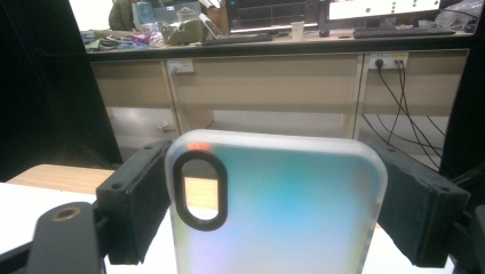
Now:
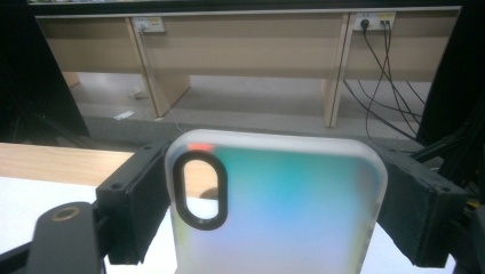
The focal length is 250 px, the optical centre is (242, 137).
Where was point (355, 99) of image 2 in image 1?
[374, 133]
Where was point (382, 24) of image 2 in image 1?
[396, 63]
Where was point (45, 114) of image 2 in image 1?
[86, 144]
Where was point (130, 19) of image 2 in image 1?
[165, 62]
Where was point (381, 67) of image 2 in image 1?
[398, 103]
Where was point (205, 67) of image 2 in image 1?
[229, 103]
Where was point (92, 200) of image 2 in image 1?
hidden
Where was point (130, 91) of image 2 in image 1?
[159, 125]
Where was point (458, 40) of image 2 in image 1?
[469, 78]
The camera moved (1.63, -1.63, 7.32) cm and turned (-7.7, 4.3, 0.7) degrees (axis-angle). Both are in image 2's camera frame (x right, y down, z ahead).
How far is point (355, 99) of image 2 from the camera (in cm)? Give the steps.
In image 1: (374, 133)
Lens distortion: small
With the camera's turn undone = (374, 133) rotated by (7.7, -4.3, -0.7) degrees = (352, 98)
Disparity in x = 352 - 355 = -3 px, too small to triangulate
Depth ~ 176.9 cm
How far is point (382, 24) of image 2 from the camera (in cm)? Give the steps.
In image 1: (396, 63)
Lens distortion: small
With the camera's turn undone = (396, 63) rotated by (7.7, -4.3, -0.7) degrees = (377, 27)
Disparity in x = 377 - 382 = -5 px, too small to triangulate
Depth ~ 117.8 cm
